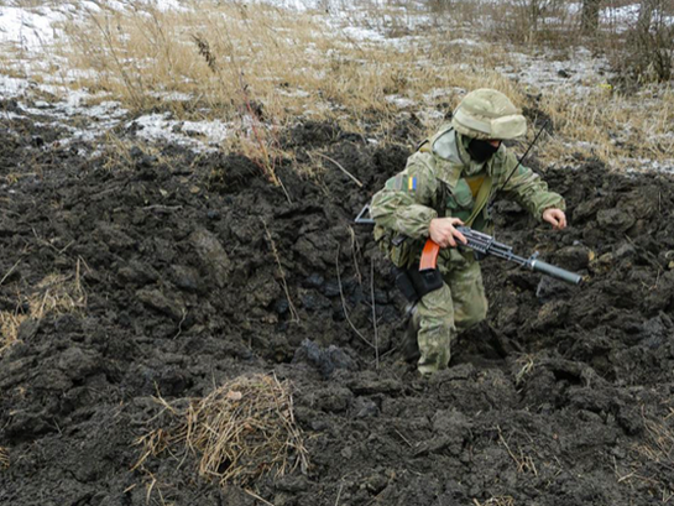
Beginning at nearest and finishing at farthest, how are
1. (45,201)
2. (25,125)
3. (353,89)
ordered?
(45,201) → (25,125) → (353,89)

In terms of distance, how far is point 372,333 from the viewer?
4.22 metres

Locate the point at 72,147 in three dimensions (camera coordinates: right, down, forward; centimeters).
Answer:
(-219, -87, 537)

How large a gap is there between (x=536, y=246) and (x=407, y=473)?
276 cm

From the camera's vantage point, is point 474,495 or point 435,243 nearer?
point 474,495

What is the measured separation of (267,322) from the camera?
4.15 meters

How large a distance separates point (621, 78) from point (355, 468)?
22.1 feet

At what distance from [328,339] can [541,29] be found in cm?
667

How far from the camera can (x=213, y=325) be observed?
3.80 m

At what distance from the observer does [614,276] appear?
12.9 ft

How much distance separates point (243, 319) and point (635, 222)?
2.75 m

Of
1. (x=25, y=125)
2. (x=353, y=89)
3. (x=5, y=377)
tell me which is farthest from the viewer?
(x=353, y=89)

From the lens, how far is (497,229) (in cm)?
484

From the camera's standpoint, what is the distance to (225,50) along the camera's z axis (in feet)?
25.0

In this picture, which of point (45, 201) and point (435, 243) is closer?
point (435, 243)

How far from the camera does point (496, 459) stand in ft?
7.28

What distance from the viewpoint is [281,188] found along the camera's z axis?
16.0 feet

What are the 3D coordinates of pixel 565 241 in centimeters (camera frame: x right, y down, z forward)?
(161, -8, 444)

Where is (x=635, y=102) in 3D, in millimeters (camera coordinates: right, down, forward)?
(3240, -1640, 6845)

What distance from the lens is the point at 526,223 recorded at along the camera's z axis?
482 cm

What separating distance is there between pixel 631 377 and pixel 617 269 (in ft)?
3.70

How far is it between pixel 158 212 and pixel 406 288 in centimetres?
192

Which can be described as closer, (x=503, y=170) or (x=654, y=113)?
(x=503, y=170)
